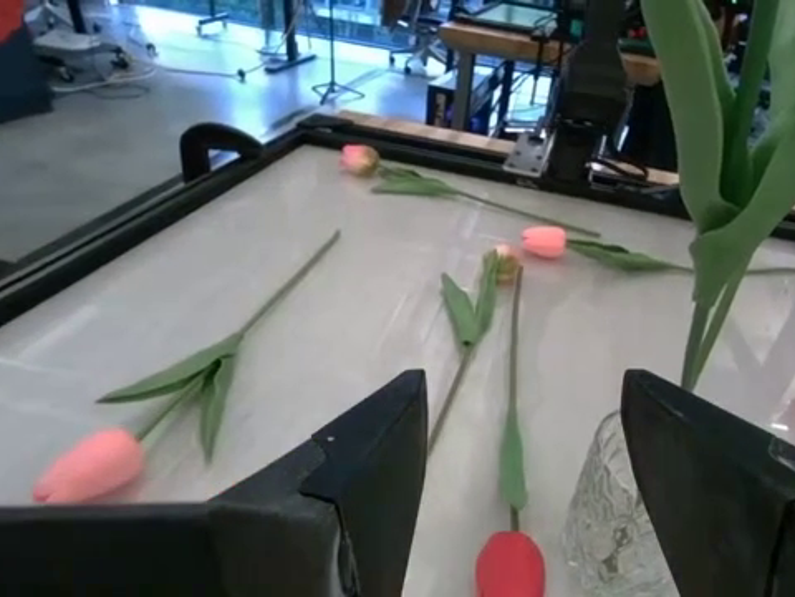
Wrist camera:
the red tulip at (509, 572) vertical alignment error from the gripper axis, hand camera: down: 6 in
in-plane offset from the tool axis to the pink tulip at (100, 465): left: 8 in, down: 4 in
tool tip to the stem at (322, 251): 17 in
L/R of the vase w.r.t. gripper: right
